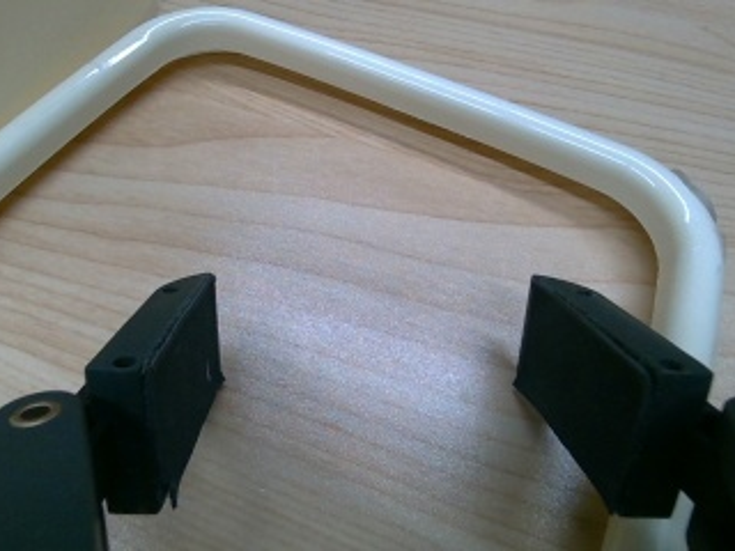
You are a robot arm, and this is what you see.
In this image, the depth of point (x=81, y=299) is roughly 4 in.
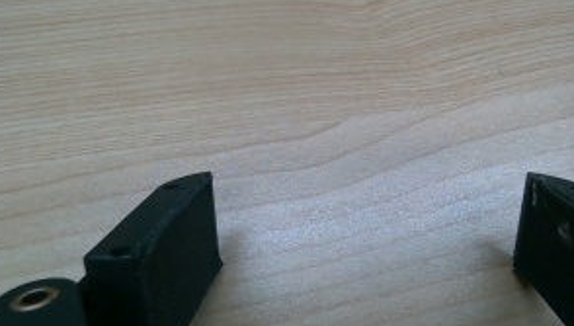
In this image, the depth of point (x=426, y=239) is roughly 4 in.
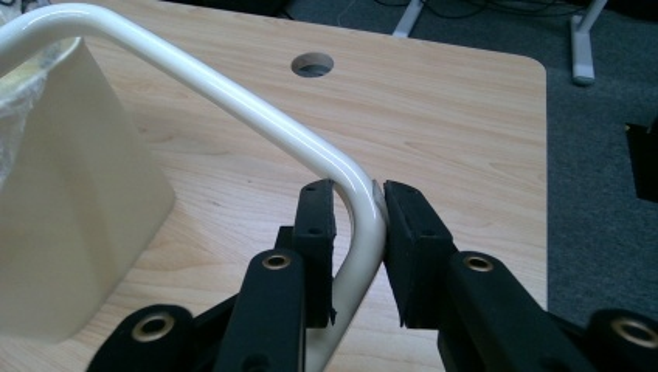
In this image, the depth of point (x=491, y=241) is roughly 10 in.
